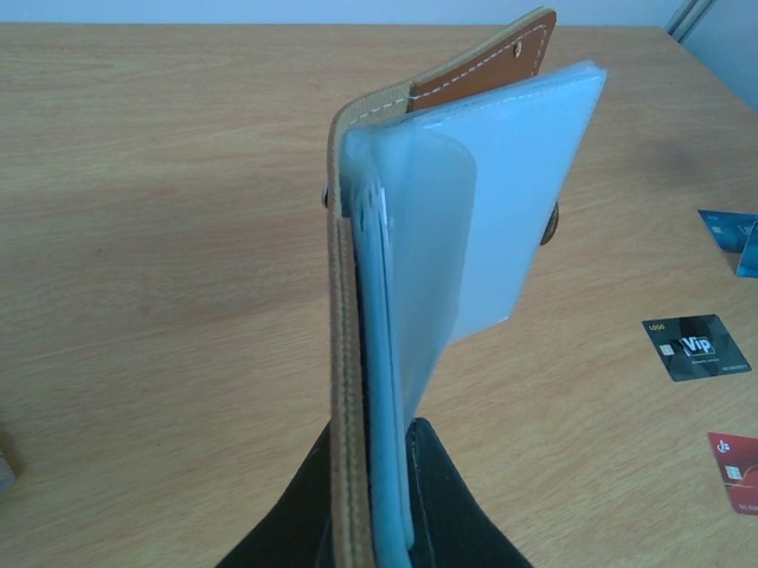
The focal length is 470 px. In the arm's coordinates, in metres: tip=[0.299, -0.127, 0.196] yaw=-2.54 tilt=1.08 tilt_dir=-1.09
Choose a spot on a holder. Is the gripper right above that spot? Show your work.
Holder: pixel (354, 308)
Where the gripper would land: (298, 542)
Offset right in the picture ≈ -0.012 m, after correcting for the viewing angle (in raw pixels, the point is right of the landing spot)
Offset up in the picture ≈ 0.007 m
Picture right, in the arm's axes = (cos(yaw), sin(yaw)) = (cos(-2.54), sin(-2.54)) = (-0.824, -0.566)
Picture up, in the arm's axes = (-sin(yaw), cos(yaw)) = (0.566, -0.824)
Move = offset right × picture right + offset up × picture up = -0.012 × (-0.824, -0.566) + 0.007 × (0.566, -0.824) = (0.014, 0.001) m
Goal = tip + move = (0.299, -0.127) + (0.014, 0.001) = (0.313, -0.126) m
Length of the move = √(0.014² + 0.001²) = 0.014 m
Lined up (within 0.02 m)? 0.014 < 0.02, so yes
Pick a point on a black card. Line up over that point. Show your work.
Black card: pixel (695, 344)
Where the gripper would land: (298, 542)
Offset right in the picture ≈ 0.311 m
Offset up in the picture ≈ 0.154 m
Picture right, in the arm's axes = (cos(yaw), sin(yaw)) = (cos(-2.54), sin(-2.54)) = (-0.824, -0.566)
Picture up, in the arm's axes = (-sin(yaw), cos(yaw)) = (0.566, -0.824)
Move = offset right × picture right + offset up × picture up = 0.311 × (-0.824, -0.566) + 0.154 × (0.566, -0.824) = (-0.169, -0.303) m
Goal = tip + move = (0.299, -0.127) + (-0.169, -0.303) = (0.130, -0.430) m
Length of the move = √((-0.169)² + (-0.303)²) = 0.347 m
Already lined up (within 0.02 m)? 0.347 ≥ 0.02, so no
